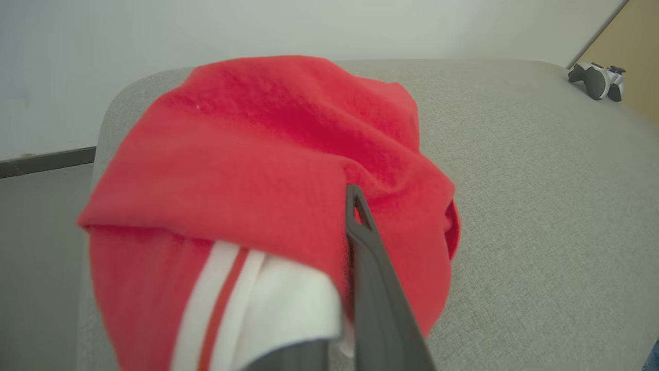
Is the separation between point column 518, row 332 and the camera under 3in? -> no
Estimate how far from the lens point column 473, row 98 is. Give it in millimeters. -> roughly 347mm
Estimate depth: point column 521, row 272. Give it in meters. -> roughly 0.205m
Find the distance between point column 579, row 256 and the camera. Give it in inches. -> roughly 8.9in
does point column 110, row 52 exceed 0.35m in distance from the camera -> yes
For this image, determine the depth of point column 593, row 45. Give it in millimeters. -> roughly 1150mm
